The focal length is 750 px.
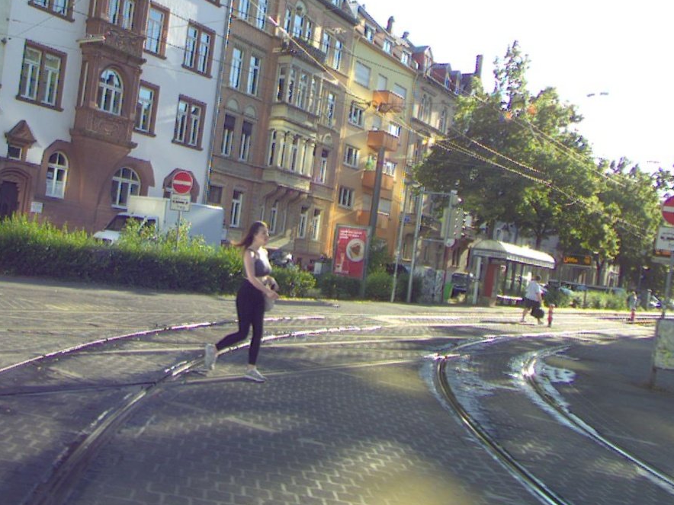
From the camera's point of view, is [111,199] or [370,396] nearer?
[370,396]

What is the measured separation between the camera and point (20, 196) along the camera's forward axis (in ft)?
98.6

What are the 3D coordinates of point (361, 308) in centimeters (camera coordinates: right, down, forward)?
(72, 177, 2576)

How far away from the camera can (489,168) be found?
51.2 metres

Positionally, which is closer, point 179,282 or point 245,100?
point 179,282

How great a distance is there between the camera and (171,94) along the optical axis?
3743 cm

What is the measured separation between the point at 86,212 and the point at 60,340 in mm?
24900

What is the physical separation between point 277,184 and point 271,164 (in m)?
5.30

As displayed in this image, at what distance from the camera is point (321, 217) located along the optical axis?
5223 centimetres

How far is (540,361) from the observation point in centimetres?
1755

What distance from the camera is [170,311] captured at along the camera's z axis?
50.9 ft

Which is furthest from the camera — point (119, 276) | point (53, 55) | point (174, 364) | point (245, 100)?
point (245, 100)

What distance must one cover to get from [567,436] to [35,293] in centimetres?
1041

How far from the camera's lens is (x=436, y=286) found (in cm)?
3436

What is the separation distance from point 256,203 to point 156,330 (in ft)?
108

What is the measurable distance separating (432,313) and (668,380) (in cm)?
1090

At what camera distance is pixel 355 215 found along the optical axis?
56.4 meters

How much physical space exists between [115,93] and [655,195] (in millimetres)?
25767

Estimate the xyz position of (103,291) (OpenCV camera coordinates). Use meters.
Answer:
(-5.62, 0.92, 17.53)

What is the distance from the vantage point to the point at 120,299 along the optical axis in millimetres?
16279

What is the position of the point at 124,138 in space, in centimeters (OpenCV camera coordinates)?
(-982, -511, 3373)

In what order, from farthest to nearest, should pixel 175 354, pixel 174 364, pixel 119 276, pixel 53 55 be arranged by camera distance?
1. pixel 53 55
2. pixel 119 276
3. pixel 175 354
4. pixel 174 364

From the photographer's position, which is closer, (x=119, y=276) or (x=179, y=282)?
(x=119, y=276)
